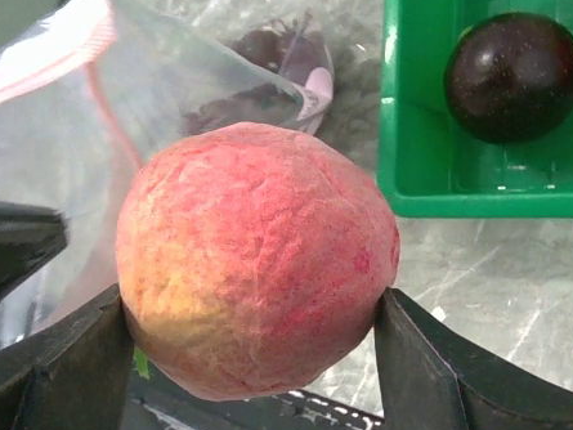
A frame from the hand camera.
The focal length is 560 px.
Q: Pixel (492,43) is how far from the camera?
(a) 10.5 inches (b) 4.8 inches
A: (a) 10.5 inches
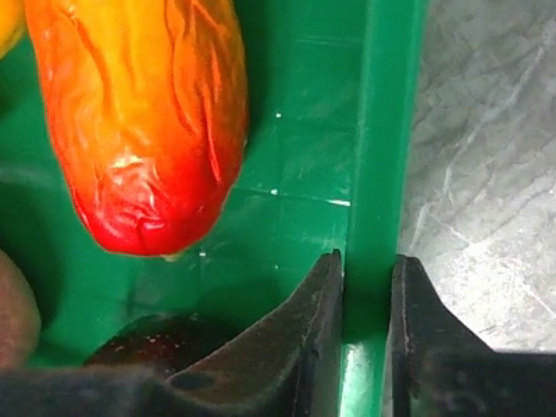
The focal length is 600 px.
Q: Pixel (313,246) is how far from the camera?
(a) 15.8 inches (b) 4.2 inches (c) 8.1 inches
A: (c) 8.1 inches
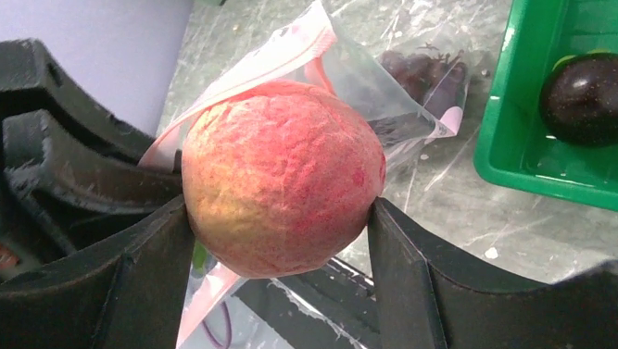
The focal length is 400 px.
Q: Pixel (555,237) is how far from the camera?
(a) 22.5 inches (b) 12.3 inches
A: (b) 12.3 inches
